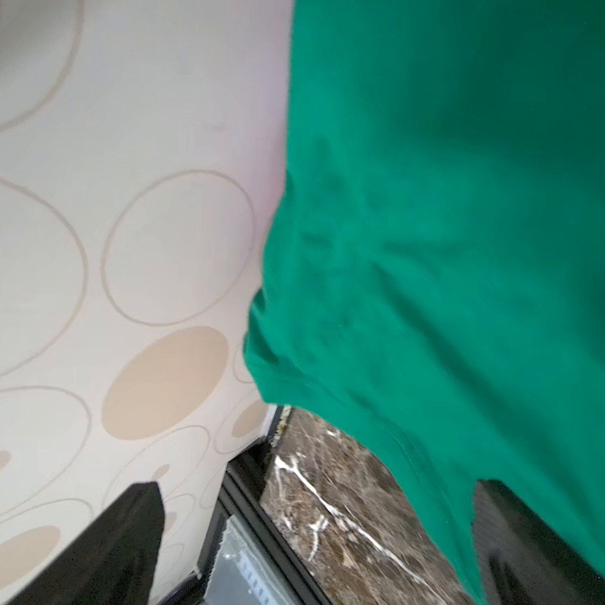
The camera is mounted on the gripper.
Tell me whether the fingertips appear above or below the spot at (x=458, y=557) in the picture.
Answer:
Above
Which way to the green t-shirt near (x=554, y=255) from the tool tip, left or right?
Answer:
Right
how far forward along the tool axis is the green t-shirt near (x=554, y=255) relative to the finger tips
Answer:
0.043 m
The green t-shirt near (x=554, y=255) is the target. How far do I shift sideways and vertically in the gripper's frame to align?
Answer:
0.074 m right, 0.046 m up
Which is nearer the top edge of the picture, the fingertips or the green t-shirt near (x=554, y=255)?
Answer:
The green t-shirt near (x=554, y=255)
